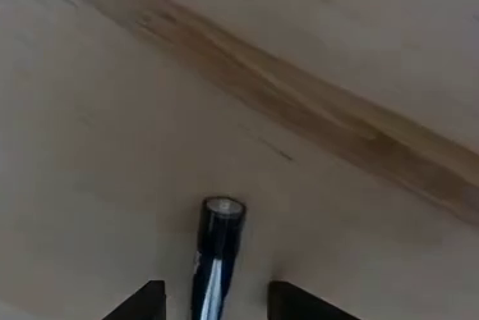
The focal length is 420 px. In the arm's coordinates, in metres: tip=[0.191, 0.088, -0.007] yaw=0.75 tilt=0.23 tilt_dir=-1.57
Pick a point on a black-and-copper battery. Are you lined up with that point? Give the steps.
Black-and-copper battery: pixel (222, 210)
Going straight down, the gripper lands at: (220, 291)
Error right in the image ≈ 0.000 m
Error up in the image ≈ 0.023 m
Image right, in the arm's axes = (cos(yaw), sin(yaw)) = (cos(0.75), sin(0.75)) = (0.732, 0.682)
Image up, in the arm's axes = (-sin(yaw), cos(yaw)) = (-0.682, 0.732)
Move = error right · image right + error up · image up = 0.000 · (0.732, 0.682) + 0.023 · (-0.682, 0.732) = (-0.016, 0.017) m
Goal = tip + move = (0.191, 0.088) + (-0.016, 0.017) = (0.175, 0.105) m
Length of the move = √((-0.016)² + 0.017²) = 0.023 m
Lined up (within 0.02 m)? 0.023 ≥ 0.02, so no
